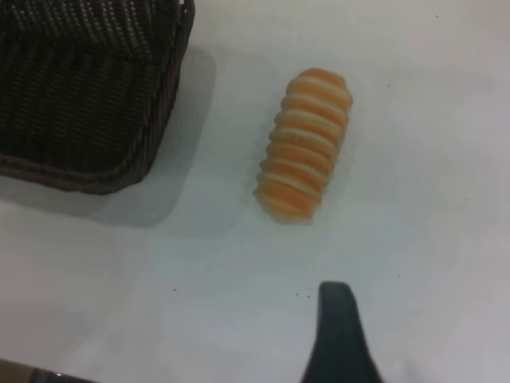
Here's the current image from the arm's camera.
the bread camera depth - 16.5 in.
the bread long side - 5.7 in.
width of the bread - 2.5 in.
